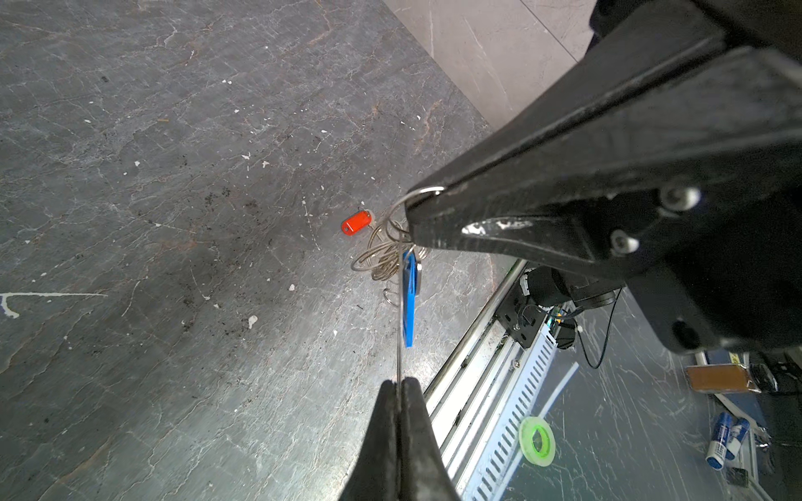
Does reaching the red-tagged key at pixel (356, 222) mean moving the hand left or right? left
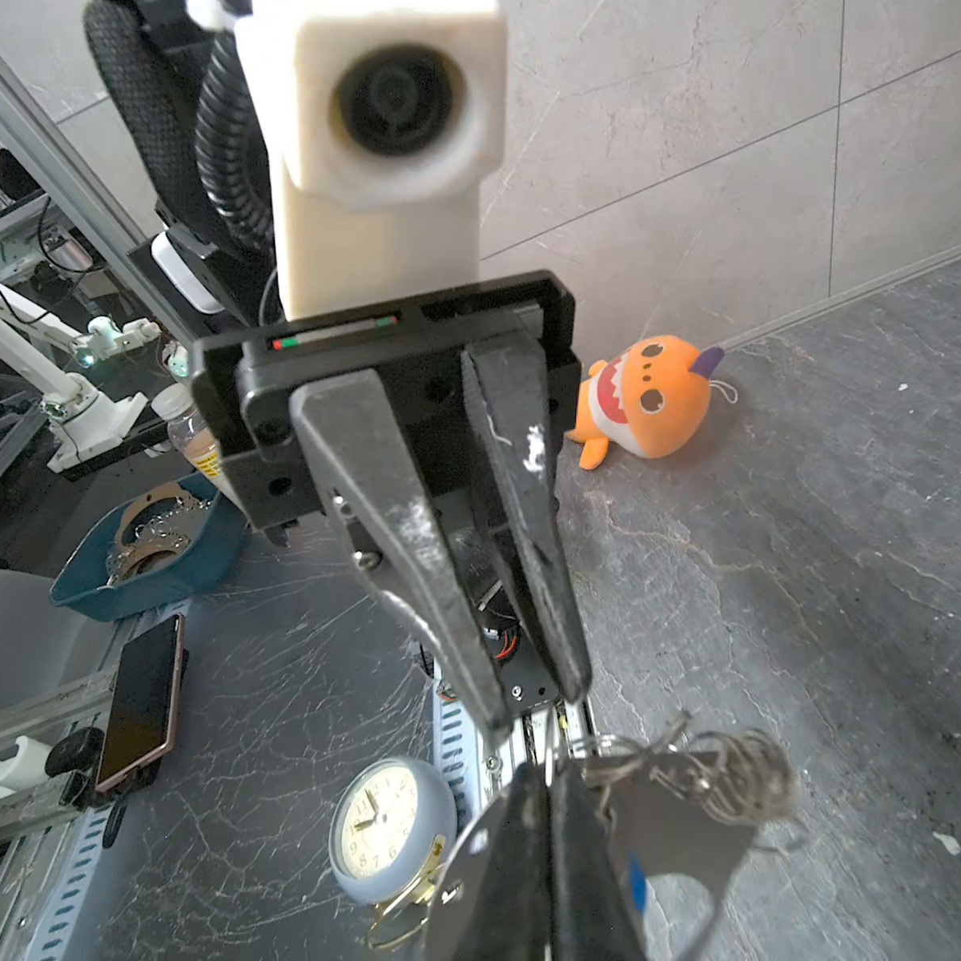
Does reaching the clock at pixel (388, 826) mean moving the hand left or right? left
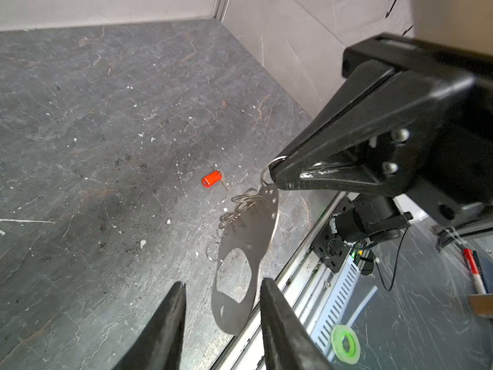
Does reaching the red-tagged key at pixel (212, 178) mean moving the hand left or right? left
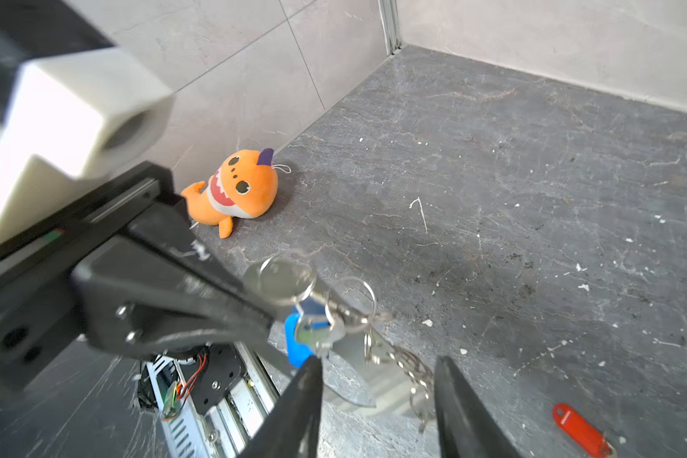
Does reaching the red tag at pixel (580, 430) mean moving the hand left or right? right
